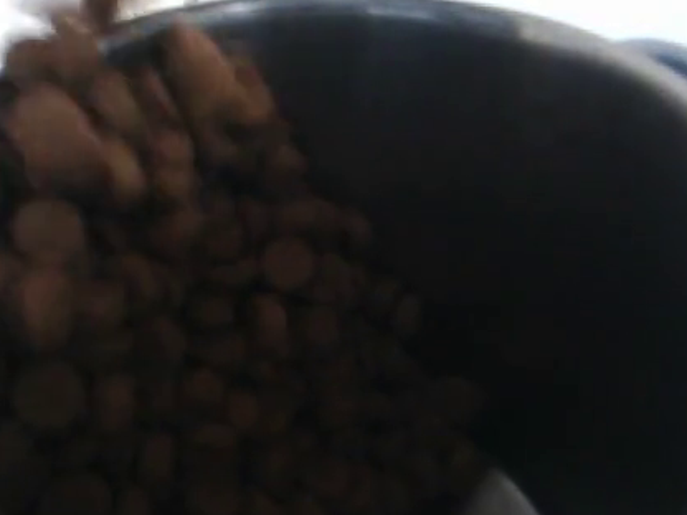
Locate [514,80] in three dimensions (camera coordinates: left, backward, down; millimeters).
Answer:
(-22, -104, -23)

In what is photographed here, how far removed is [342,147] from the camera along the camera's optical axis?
117 mm

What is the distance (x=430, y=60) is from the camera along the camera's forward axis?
0.353ft

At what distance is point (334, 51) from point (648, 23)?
26.1 centimetres

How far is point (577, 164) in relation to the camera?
10.4 centimetres

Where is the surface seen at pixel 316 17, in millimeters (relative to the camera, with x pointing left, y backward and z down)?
(4, -108, -32)

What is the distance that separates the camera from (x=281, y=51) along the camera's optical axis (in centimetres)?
11.0

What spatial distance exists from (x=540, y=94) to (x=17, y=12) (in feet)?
0.928

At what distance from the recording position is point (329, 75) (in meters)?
0.112

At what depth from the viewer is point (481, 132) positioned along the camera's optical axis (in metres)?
0.110

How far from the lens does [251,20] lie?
10.8 cm

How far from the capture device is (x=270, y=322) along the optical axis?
0.105 m

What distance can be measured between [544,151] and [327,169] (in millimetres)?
31

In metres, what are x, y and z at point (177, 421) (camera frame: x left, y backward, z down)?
(0.020, -0.099, 0.020)

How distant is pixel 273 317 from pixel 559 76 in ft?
0.153

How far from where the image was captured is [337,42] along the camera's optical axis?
0.109 m
